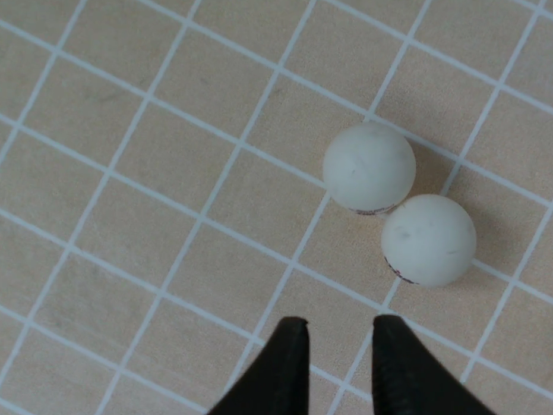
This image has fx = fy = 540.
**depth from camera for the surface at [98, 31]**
26.1 centimeters

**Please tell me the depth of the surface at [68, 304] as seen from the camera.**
25.9 centimeters

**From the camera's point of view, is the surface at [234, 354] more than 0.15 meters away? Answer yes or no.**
yes

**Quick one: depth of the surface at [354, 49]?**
25.1 centimeters

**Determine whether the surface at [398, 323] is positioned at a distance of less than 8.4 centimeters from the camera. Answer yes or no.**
no

